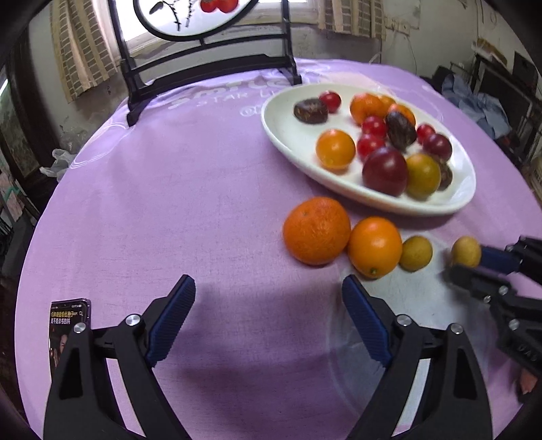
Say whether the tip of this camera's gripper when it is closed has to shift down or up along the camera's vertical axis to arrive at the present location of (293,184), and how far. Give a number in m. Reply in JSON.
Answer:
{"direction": "up", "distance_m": 0.068}

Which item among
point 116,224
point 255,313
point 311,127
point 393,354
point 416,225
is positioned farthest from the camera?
point 311,127

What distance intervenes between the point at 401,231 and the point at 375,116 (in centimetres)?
14.1

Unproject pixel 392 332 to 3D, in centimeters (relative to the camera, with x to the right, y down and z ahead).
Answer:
(5.0, 4.4, 6.4)

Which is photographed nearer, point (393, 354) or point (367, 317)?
point (393, 354)

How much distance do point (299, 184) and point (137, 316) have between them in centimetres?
15.6

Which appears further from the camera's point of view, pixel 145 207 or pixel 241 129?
pixel 241 129

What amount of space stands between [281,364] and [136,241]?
0.15 metres

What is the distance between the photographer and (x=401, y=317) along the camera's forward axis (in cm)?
6.8

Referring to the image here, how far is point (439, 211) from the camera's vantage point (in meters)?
0.11

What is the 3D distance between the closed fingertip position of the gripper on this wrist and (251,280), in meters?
0.01

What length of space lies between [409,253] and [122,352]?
0.16 m

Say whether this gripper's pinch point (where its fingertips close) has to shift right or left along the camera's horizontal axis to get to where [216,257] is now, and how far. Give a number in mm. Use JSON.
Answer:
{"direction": "left", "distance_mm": 36}

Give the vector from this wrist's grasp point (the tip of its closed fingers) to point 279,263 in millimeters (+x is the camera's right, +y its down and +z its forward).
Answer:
(9, -7, 9)

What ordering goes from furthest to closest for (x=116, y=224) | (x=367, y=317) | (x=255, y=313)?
(x=116, y=224) → (x=255, y=313) → (x=367, y=317)

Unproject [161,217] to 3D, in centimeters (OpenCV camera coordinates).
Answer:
(-9.5, -0.5, 16.9)

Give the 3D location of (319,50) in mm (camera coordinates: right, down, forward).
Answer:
(263, -870, 759)

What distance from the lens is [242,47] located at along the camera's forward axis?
0.73 metres

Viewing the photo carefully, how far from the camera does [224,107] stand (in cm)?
28.0

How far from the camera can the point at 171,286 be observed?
5.25 inches

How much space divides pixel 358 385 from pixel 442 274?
0.350 ft

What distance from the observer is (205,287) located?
0.435 ft

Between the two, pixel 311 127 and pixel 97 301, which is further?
pixel 311 127

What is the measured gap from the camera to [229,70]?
1.123 ft

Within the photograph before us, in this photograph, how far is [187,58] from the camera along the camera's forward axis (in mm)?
719

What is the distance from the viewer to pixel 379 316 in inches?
2.84

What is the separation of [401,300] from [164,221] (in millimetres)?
197
